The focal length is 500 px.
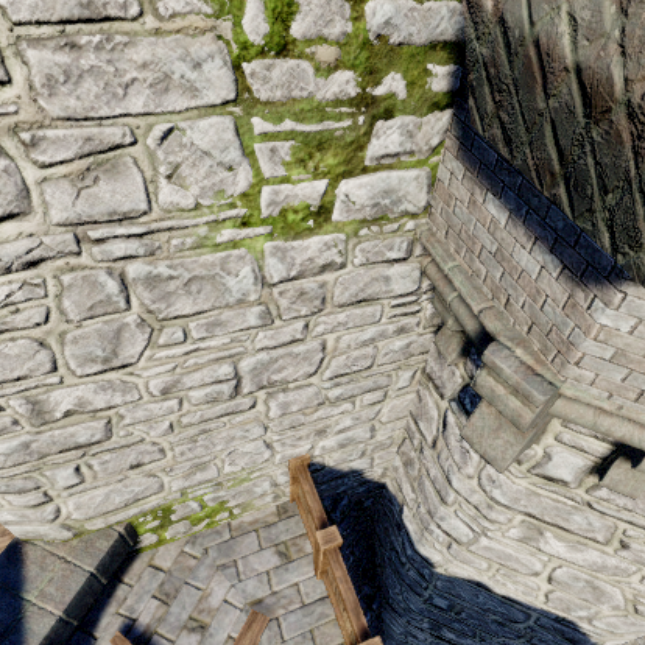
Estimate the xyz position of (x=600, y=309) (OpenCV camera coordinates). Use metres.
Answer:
(1.49, -0.07, 2.53)

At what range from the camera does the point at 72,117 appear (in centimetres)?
263

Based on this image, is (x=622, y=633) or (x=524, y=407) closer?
(x=524, y=407)

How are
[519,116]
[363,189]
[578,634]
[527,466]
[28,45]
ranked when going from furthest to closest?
1. [578,634]
2. [527,466]
3. [363,189]
4. [28,45]
5. [519,116]

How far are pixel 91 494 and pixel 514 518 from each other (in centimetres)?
440

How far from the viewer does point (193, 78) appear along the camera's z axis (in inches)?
105

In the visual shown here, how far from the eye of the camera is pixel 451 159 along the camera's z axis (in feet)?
11.4

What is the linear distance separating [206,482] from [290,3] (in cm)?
485

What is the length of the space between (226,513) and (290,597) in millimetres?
1330

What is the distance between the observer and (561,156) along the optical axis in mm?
1873

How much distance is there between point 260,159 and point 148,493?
13.1 feet

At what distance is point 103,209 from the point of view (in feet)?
9.92

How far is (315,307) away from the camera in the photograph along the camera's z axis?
4.27m

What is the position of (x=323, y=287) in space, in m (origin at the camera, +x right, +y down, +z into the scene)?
(0.03, -0.28, 4.12)

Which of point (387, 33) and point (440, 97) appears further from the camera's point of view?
point (440, 97)

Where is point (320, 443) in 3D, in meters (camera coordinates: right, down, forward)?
(0.00, 1.50, 6.13)

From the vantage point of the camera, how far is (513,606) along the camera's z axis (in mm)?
6876

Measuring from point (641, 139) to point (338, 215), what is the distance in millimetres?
2361

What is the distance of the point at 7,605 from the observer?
522 cm

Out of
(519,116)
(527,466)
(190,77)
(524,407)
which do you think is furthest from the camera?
(527,466)

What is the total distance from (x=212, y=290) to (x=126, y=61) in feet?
5.22

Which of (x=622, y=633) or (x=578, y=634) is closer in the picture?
(x=622, y=633)

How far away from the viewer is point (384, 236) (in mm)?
3936
